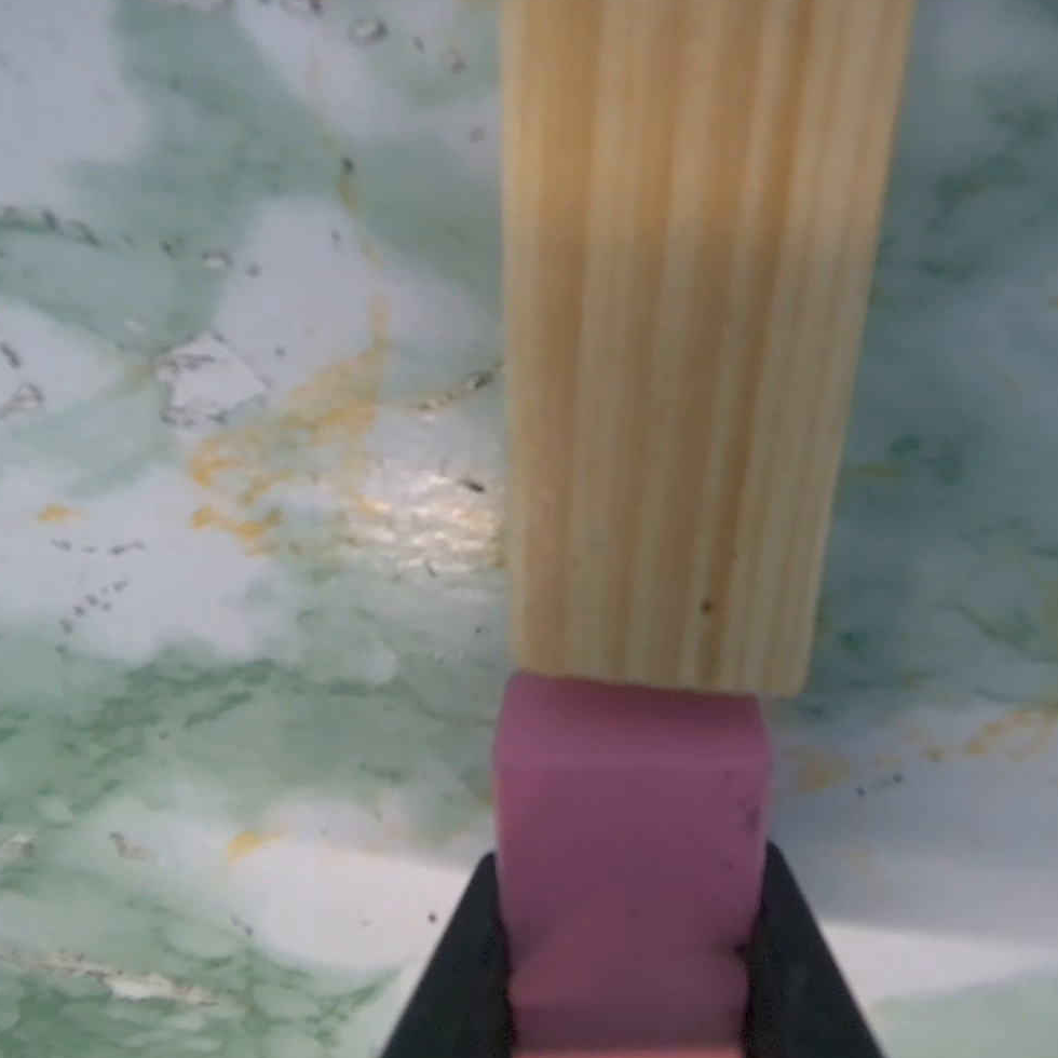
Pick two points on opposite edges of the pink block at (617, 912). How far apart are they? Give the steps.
Real size ≈ 2.7 cm
Edges: (500, 905), (754, 922)
Size in the image = sqrt((754 - 500)^2 + (922 - 905)^2) = 255 px
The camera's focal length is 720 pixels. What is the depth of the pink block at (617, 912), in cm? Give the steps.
Depth = focal length * real size / size in the image = 720 * 2.7 / 255 = 7.6 cm
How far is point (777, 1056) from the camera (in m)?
0.066
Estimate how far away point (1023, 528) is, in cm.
7.7
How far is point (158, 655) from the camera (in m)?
0.095
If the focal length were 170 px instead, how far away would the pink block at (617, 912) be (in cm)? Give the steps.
Depth = focal length * real size / size in the image = 170 * 2.7 / 255 = 1.8 cm
